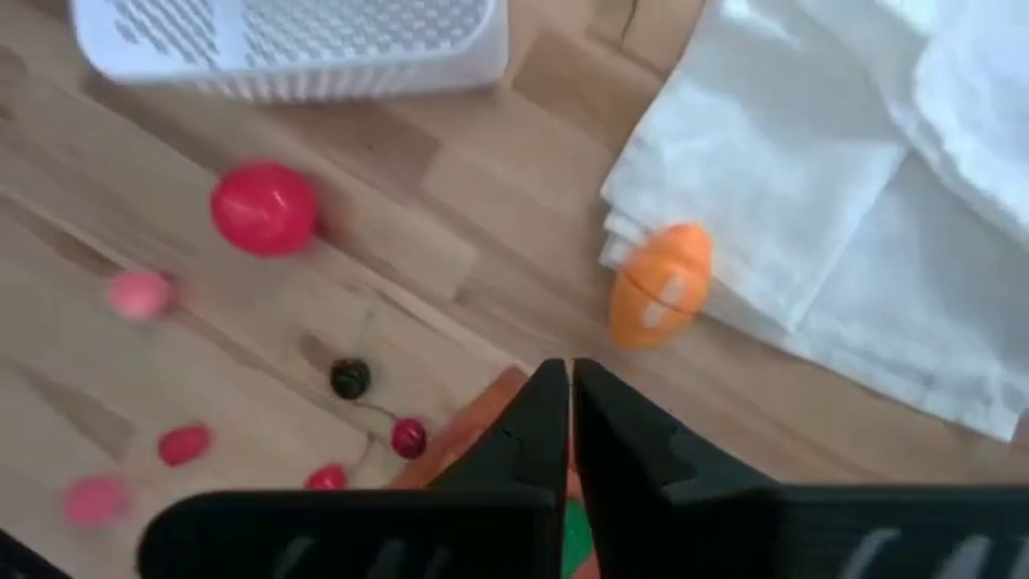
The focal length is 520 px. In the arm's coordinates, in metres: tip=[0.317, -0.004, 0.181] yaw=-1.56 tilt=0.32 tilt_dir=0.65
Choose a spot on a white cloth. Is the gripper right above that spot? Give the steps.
White cloth: at (873, 279)
Spot straight below the gripper: (609, 287)
Error right in the picture ≈ 0.138 m
Error up in the picture ≈ 0.008 m
Picture right, in the arm's axes = (cos(yaw), sin(yaw)) = (cos(-1.56), sin(-1.56)) = (0.011, -1.000)
Picture up, in the arm's axes = (-sin(yaw), cos(yaw)) = (1.000, 0.011)
Move = error right · picture right + error up · picture up = 0.138 · (0.011, -1.000) + 0.008 · (1.000, 0.011) = (0.010, -0.138) m
New position = tip + move = (0.317, -0.004) + (0.010, -0.138) = (0.327, -0.142) m
Length of the move = √(0.010² + (-0.138)²) = 0.138 m
Lined up (within 0.02 m)? 0.138 ≥ 0.02, so no
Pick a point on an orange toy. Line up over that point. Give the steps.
Orange toy: at (663, 282)
Spot straight below the gripper: (609, 287)
Error right in the picture ≈ 0.028 m
Error up in the picture ≈ 0.007 m
Picture right, in the arm's axes = (cos(yaw), sin(yaw)) = (cos(-1.56), sin(-1.56)) = (0.011, -1.000)
Picture up, in the arm's axes = (-sin(yaw), cos(yaw)) = (1.000, 0.011)
Move = error right · picture right + error up · picture up = 0.028 · (0.011, -1.000) + 0.007 · (1.000, 0.011) = (0.007, -0.028) m
New position = tip + move = (0.317, -0.004) + (0.007, -0.028) = (0.324, -0.032) m
Length of the move = √(0.007² + (-0.028)²) = 0.029 m
Lined up to begin with (within 0.02 m)? 0.029 ≥ 0.02, so no
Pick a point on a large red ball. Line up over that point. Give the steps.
Large red ball: at (262, 200)
Spot straight below the gripper: (609, 287)
Error right in the picture ≈ -0.183 m
Error up in the picture ≈ 0.049 m
Picture right, in the arm's axes = (cos(yaw), sin(yaw)) = (cos(-1.56), sin(-1.56)) = (0.011, -1.000)
Picture up, in the arm's axes = (-sin(yaw), cos(yaw)) = (1.000, 0.011)
Move = error right · picture right + error up · picture up = -0.183 · (0.011, -1.000) + 0.049 · (1.000, 0.011) = (0.047, 0.184) m
New position = tip + move = (0.317, -0.004) + (0.047, 0.184) = (0.364, 0.180) m
Length of the move = √(0.047² + 0.184²) = 0.190 m
Lined up to begin with (within 0.02 m)? 0.190 ≥ 0.02, so no
